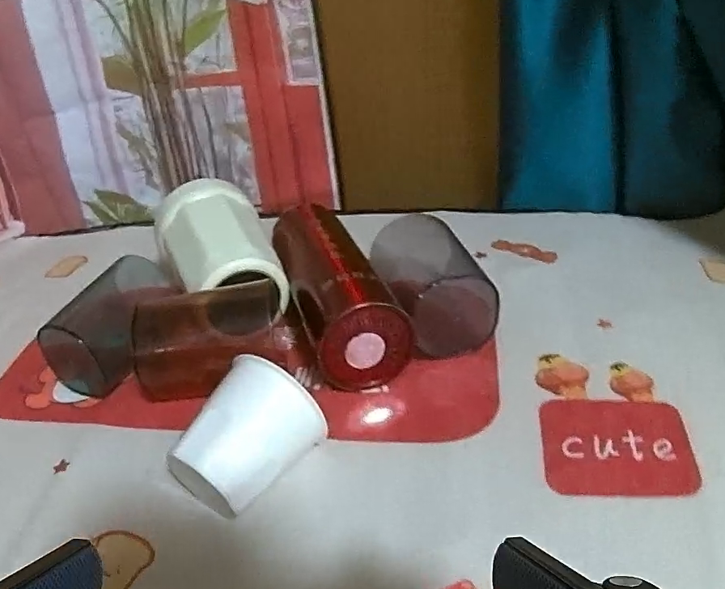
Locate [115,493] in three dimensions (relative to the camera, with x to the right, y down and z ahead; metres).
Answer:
(-0.141, 0.111, 0.312)

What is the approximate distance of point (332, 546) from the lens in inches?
10.84

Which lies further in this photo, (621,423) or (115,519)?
(621,423)

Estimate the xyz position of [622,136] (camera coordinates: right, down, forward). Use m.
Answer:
(0.252, -0.161, 0.537)

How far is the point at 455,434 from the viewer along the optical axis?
338mm

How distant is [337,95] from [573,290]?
1.467 ft

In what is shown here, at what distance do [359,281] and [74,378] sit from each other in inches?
8.23

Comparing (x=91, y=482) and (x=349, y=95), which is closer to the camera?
(x=91, y=482)

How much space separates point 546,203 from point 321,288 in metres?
0.33

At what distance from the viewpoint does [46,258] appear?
0.62m

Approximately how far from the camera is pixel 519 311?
44.4 cm

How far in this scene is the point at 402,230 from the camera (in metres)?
0.44

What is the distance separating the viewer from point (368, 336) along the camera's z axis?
0.36 meters

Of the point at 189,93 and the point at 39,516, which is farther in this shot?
the point at 189,93

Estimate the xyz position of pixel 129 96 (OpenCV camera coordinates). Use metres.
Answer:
(-0.312, -0.285, 0.765)

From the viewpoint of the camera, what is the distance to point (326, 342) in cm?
35.6

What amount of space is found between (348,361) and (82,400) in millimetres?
193

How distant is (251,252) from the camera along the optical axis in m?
0.41

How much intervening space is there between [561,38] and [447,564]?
0.45 meters

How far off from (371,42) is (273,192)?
26.9 centimetres

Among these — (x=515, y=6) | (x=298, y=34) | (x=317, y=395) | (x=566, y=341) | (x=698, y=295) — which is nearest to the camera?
(x=317, y=395)

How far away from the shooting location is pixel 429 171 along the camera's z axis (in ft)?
2.33

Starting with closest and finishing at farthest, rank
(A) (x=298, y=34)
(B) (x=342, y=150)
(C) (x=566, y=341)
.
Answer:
(C) (x=566, y=341) → (A) (x=298, y=34) → (B) (x=342, y=150)
